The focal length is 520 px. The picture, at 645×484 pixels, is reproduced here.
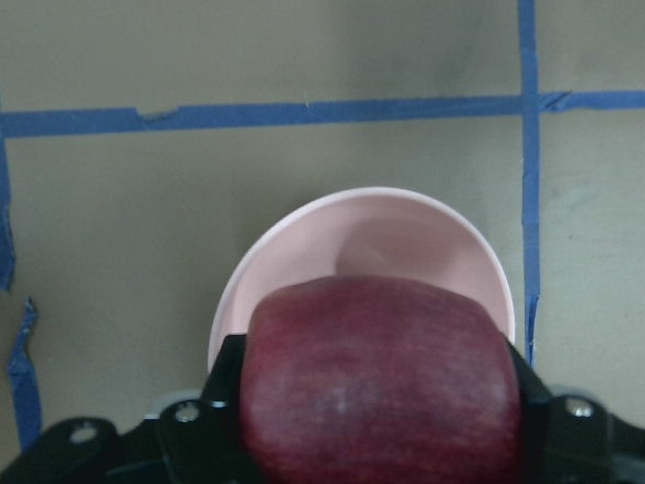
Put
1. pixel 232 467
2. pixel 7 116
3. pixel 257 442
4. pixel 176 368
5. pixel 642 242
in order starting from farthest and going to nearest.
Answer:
pixel 642 242
pixel 176 368
pixel 7 116
pixel 257 442
pixel 232 467

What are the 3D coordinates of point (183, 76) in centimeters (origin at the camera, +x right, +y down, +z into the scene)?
(-5.8, -6.9, 21.5)

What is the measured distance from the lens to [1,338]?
0.21 meters

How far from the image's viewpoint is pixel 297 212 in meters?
0.18

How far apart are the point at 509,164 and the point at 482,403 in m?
0.18

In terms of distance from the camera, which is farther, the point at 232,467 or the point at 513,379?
the point at 513,379

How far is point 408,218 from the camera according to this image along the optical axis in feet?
0.69

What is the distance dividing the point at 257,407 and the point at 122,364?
0.13 metres

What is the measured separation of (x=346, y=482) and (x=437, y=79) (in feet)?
0.64

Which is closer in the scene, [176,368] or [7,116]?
[7,116]

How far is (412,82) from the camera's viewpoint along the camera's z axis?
9.54 inches

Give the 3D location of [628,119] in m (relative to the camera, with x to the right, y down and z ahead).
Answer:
(0.167, -0.067, 0.279)

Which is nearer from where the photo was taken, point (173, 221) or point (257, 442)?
point (257, 442)

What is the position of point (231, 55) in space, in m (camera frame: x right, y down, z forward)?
(-0.039, -0.079, 0.219)

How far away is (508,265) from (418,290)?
0.15 meters

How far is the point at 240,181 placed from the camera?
0.741 ft

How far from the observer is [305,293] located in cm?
14.1

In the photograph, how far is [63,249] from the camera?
21.0cm

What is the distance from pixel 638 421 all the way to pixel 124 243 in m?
0.30

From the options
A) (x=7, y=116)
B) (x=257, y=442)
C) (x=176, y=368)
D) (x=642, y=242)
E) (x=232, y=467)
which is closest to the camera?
(x=232, y=467)

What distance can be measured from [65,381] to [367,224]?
142mm

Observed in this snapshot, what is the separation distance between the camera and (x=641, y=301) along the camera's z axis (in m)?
0.30

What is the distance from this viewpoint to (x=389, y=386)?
4.46 inches
